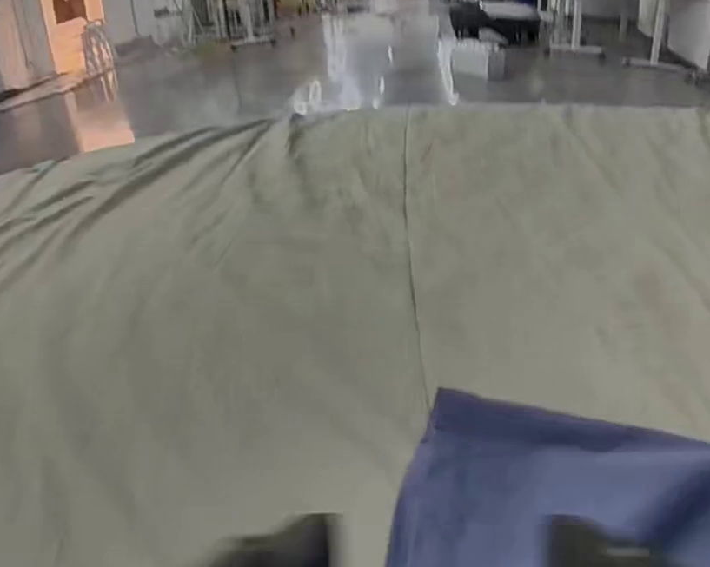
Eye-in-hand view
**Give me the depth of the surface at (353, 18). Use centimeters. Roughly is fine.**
approx. 535 cm

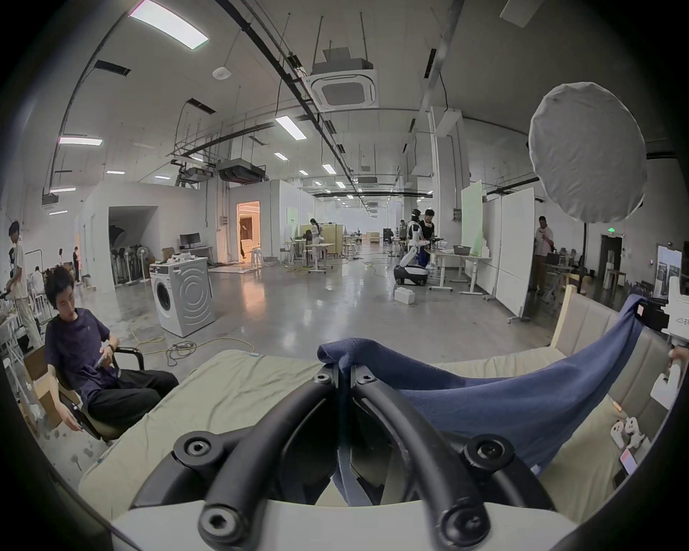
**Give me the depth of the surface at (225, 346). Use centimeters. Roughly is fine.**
approx. 175 cm

